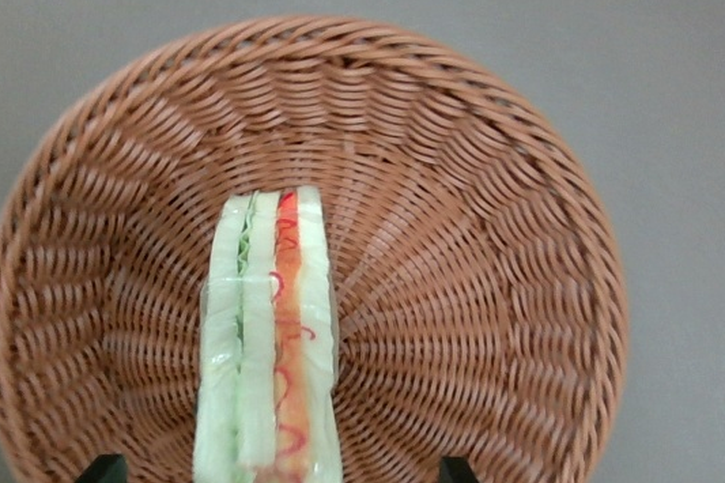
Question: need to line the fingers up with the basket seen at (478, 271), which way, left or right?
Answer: right

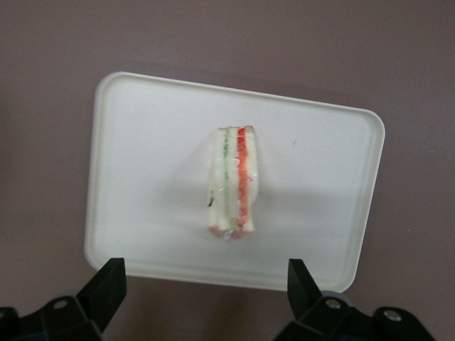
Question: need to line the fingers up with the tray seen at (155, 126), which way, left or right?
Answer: left

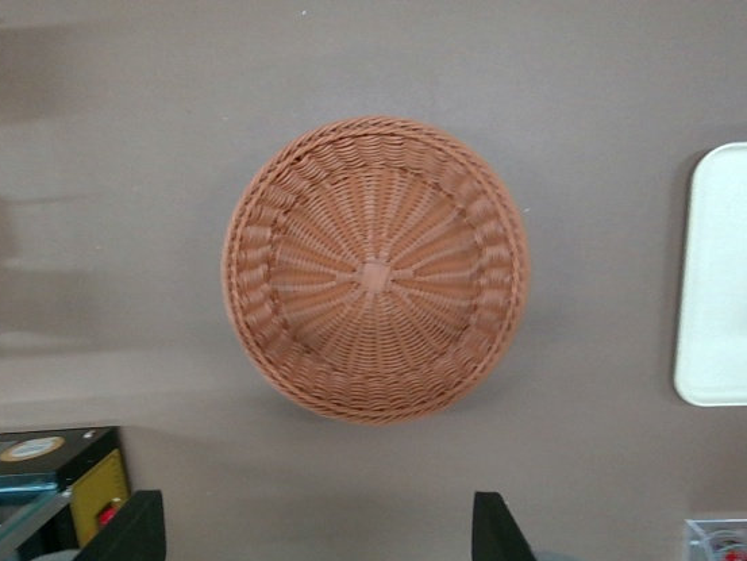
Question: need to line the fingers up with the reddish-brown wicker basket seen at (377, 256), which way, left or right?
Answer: right

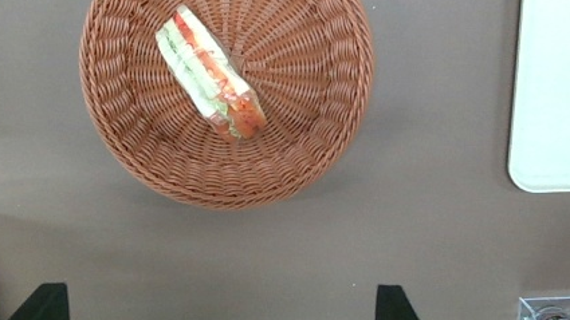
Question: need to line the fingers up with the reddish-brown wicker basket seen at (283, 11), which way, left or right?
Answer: right

